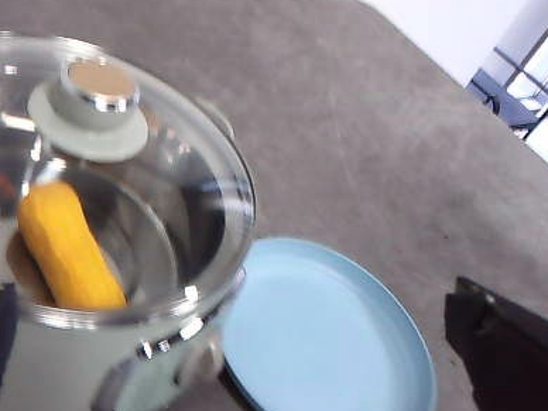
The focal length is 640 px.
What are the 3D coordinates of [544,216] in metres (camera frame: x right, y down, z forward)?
(0.361, 0.014, 0.890)

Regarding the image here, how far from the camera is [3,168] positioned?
0.45 meters

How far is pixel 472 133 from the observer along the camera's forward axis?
0.99 metres

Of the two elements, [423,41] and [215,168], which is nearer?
[215,168]

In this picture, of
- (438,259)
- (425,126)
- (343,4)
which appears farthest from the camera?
(343,4)

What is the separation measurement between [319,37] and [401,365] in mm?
600

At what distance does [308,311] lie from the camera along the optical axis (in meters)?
0.56

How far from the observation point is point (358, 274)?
23.92 inches

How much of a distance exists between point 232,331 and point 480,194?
478 mm

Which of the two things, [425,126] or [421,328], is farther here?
[425,126]

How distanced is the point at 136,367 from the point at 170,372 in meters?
0.03

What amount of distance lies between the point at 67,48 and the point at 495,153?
70.4cm

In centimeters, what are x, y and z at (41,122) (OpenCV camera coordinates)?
(-12.8, -4.6, 34.4)

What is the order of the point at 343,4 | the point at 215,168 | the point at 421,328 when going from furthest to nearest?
the point at 343,4 → the point at 421,328 → the point at 215,168

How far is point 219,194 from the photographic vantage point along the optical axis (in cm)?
43.4

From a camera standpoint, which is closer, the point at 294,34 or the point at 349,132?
the point at 349,132

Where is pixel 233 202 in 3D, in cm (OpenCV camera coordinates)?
(-2.7, -0.2, 42.5)

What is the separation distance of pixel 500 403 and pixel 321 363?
422 millimetres

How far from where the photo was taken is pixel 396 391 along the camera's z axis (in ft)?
1.77

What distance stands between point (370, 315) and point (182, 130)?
9.89 inches

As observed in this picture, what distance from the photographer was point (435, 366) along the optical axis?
0.59 meters

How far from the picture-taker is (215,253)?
393 mm

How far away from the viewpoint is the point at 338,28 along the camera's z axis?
3.480 ft
